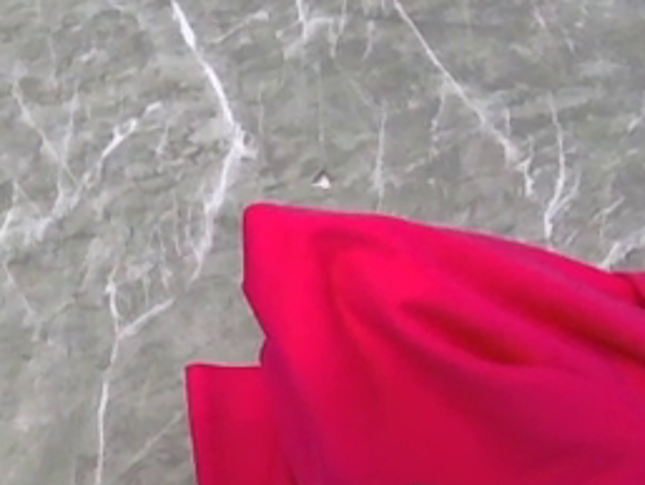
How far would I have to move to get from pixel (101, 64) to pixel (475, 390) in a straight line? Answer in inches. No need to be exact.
11 in
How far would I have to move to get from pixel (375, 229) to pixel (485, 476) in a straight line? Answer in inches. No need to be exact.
3 in
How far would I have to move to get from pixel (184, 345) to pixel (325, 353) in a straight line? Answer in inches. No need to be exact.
5 in
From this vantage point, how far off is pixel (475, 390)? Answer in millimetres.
307 mm
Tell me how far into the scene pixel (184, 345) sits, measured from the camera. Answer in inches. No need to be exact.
16 in
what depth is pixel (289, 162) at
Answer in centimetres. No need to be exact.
47 cm
